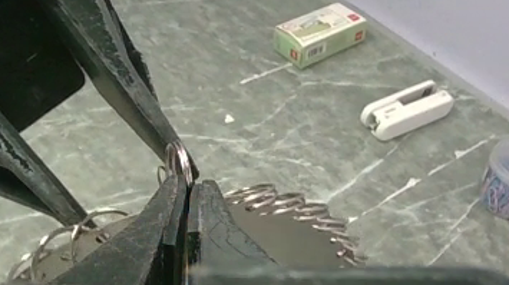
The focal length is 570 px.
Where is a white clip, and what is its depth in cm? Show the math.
Location: (422, 103)
Edges: (400, 92), (415, 128)
Size in pixels = √((415 - 400)² + (128 - 92)²) = 39 px
Actual size ≈ 4.3 cm
Distance from the camera = focal length · actual size / size in pixels = 570 · 4.3 / 39 = 62.8 cm
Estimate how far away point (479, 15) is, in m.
0.660
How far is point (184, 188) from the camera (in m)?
0.136
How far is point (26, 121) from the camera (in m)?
0.220
